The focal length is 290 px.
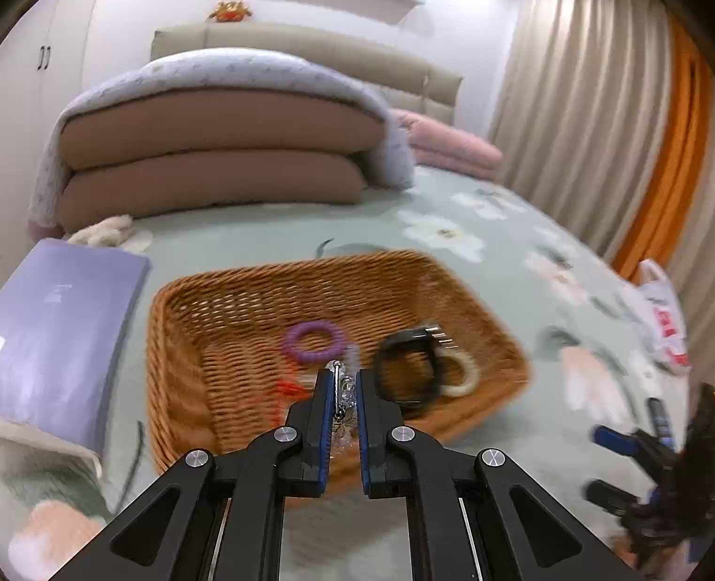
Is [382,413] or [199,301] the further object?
[199,301]

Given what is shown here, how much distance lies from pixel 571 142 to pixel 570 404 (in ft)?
6.20

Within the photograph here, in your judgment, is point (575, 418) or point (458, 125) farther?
point (458, 125)

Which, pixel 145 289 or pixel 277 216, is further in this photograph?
pixel 277 216

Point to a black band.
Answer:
[402, 373]

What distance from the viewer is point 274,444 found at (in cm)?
7.1

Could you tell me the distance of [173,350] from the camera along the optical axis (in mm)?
173

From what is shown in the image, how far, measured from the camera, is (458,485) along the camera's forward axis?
0.06 meters

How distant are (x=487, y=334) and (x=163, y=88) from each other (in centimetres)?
57.1

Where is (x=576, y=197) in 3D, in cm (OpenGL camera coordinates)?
(139.7, 61.0, -138.7)

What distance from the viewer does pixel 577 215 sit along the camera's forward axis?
140.3 centimetres

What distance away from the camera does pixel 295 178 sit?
50.4cm

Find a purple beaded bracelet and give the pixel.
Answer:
[312, 340]

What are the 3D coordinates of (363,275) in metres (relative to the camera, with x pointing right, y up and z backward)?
(0.007, 0.016, -0.298)

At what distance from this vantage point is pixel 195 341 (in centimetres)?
22.2

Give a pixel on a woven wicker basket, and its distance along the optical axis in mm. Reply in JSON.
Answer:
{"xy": [241, 304], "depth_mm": 242}

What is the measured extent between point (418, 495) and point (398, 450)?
0.064ft

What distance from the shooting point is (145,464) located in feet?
0.46

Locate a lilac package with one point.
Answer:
(57, 328)

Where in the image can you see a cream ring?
[463,378]

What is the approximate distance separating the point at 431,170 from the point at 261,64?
3.073 feet

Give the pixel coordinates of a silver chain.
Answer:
[338,403]

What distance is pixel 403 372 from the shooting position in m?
0.25
